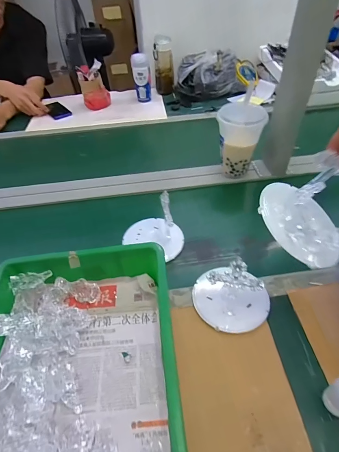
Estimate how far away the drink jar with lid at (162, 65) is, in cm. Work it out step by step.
Edges: (161, 35), (166, 95)
Actual size ~ 24.2 cm
Size in pixels = sqrt((166 - 161)**2 + (95 - 35)**2) = 60 px
Focal length ~ 280 px
Depth = focal length * actual size / size in pixels = 280 * 24.2 / 60 = 112.9 cm
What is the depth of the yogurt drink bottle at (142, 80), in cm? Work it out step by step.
Edges: (138, 52), (147, 102)
Actual size ~ 19.7 cm
Size in pixels = sqrt((147 - 138)**2 + (102 - 52)**2) = 51 px
Depth = focal length * actual size / size in pixels = 280 * 19.7 / 51 = 108.2 cm
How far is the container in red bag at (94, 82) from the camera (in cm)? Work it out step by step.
Edges: (85, 65), (98, 110)
Actual size ~ 17.7 cm
Size in pixels = sqrt((98 - 85)**2 + (110 - 65)**2) = 47 px
Depth = focal length * actual size / size in pixels = 280 * 17.7 / 47 = 105.4 cm
